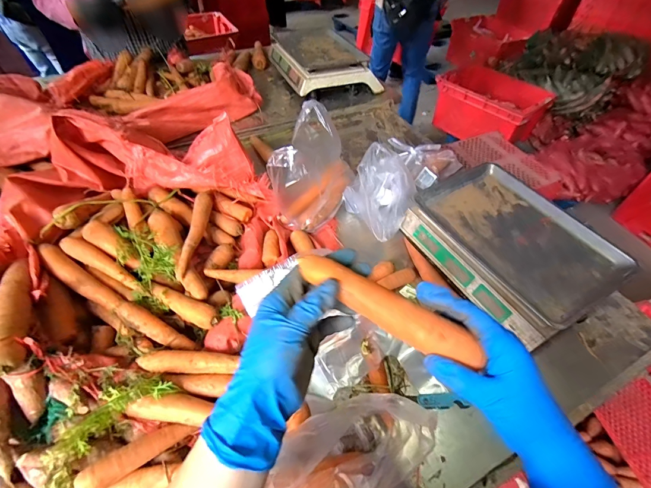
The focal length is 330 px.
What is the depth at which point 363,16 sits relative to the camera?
2022 mm

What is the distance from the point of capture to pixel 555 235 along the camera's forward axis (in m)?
0.622

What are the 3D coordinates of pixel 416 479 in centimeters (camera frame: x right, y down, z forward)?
(12.9, 33.3, 47.0)

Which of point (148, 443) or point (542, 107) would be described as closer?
point (148, 443)

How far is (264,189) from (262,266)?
18.4 cm

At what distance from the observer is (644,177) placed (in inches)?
71.48

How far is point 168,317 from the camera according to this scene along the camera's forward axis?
0.578m

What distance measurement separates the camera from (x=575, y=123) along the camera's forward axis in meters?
2.033

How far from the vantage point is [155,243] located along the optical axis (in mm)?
617

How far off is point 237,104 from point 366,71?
0.422 metres

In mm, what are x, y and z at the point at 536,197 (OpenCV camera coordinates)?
(426, -94, 673)

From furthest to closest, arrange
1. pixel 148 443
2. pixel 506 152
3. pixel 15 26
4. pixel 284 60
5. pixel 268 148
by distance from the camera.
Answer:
pixel 15 26 → pixel 506 152 → pixel 284 60 → pixel 268 148 → pixel 148 443

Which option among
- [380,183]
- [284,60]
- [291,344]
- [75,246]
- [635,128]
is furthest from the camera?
[635,128]

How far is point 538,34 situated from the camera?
2.140 m

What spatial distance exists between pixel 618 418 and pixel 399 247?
2.579 ft

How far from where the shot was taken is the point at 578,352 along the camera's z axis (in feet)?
1.981

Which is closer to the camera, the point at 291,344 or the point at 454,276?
the point at 291,344

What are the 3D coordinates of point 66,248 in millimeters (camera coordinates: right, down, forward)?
(-468, 8, 601)

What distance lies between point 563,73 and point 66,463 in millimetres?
2589

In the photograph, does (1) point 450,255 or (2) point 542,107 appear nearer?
(1) point 450,255

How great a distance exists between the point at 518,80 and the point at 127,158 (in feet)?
7.341

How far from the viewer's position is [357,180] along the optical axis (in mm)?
758

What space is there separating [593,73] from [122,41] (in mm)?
2354
